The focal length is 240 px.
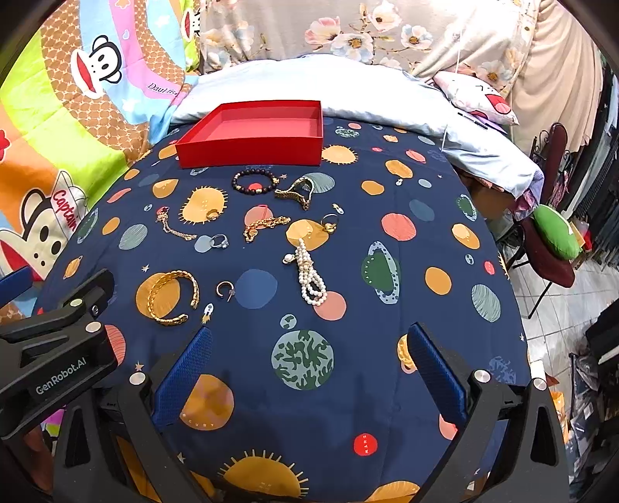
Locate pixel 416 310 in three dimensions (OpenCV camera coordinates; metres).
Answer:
(0.102, 0.049, 0.214)

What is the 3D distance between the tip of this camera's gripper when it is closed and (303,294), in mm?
90

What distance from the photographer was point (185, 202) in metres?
0.30

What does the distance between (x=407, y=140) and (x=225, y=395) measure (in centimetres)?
57.0

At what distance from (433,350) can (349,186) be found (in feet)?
0.92

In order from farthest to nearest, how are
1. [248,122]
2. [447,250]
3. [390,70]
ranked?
[390,70] > [248,122] > [447,250]

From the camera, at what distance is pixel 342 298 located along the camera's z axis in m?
0.22

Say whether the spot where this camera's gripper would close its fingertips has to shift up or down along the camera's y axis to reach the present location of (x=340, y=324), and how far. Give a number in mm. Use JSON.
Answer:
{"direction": "down", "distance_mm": 20}

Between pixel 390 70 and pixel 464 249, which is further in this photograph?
pixel 390 70

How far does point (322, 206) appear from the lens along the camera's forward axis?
0.30m

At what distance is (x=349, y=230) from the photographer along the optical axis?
27.3 cm

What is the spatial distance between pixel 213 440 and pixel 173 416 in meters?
0.11

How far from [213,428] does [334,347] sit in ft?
0.40

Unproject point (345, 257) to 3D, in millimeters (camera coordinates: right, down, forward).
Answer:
(36, -3, 249)

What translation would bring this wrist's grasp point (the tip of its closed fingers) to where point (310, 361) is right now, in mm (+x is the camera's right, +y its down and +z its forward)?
(-2, 46, 54)

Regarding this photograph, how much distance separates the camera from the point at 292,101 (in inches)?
18.18

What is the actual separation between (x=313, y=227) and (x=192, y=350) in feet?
0.68

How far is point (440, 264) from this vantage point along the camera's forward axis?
25.0 centimetres

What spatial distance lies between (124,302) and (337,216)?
0.27 m

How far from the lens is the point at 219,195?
297 millimetres

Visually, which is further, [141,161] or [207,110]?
[207,110]

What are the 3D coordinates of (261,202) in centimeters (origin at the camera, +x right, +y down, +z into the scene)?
(-6.4, -7.4, 29.9)

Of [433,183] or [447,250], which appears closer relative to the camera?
[447,250]

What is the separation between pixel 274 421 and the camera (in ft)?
0.49

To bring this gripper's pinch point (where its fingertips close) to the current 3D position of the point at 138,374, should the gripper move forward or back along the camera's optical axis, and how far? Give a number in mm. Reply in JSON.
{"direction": "back", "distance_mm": 66}

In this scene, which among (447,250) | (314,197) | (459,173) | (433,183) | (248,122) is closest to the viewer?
(447,250)

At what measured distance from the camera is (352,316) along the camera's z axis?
20.9 centimetres
